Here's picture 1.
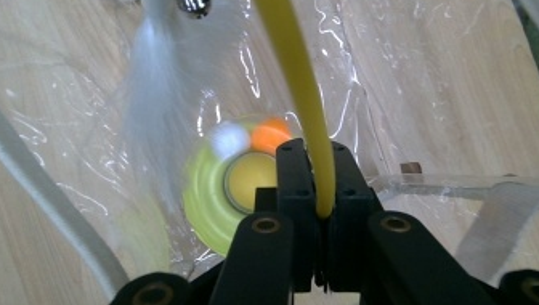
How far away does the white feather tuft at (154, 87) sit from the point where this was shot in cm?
Roughly 30.1 centimetres

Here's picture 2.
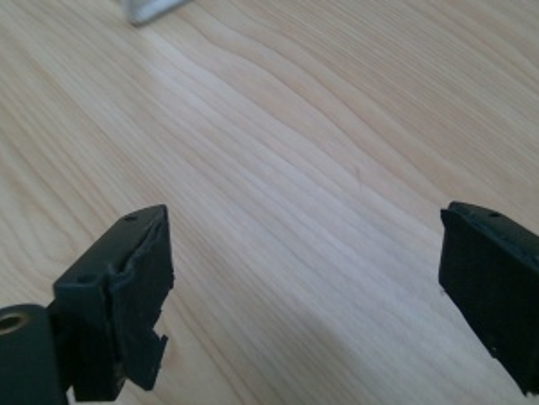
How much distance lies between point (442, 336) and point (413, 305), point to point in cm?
Roughly 1.5 centimetres

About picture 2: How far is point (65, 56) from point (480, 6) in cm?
Roughly 23.1 centimetres

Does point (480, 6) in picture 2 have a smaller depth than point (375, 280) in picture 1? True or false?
False

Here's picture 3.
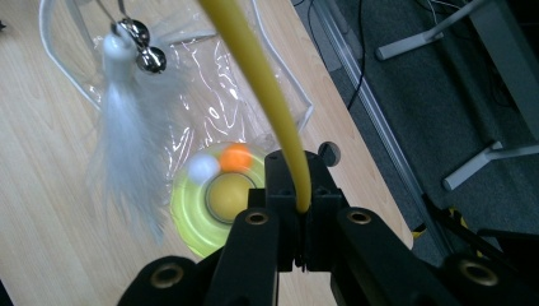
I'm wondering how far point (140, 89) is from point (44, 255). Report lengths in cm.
Roughly 26.5 centimetres

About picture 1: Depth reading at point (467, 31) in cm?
Roughly 34.0 centimetres

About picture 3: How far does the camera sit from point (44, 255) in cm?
Roughly 37.0 centimetres

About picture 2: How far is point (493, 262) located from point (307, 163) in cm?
Roughly 9.8 centimetres

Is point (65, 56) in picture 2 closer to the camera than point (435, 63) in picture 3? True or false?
True

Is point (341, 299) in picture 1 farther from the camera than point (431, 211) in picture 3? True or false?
False

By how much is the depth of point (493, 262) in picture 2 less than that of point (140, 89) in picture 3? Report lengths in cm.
35.8 centimetres

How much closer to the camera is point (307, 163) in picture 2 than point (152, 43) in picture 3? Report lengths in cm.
29.3 centimetres

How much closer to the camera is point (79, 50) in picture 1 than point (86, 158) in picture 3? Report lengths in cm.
10.8 centimetres

